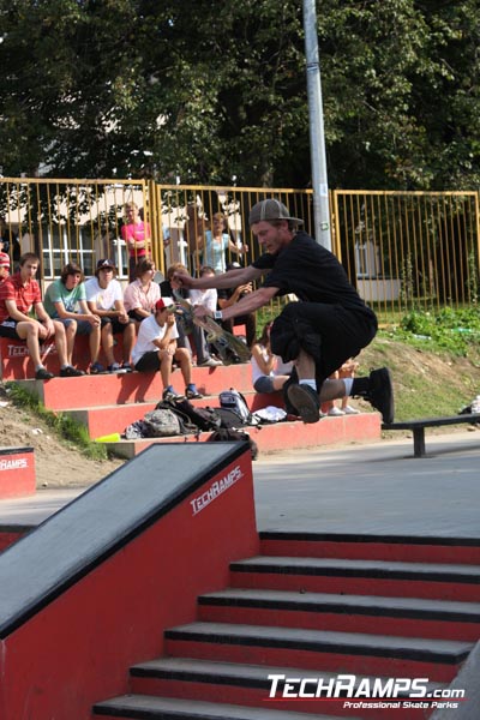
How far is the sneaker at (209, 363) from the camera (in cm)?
1500.8
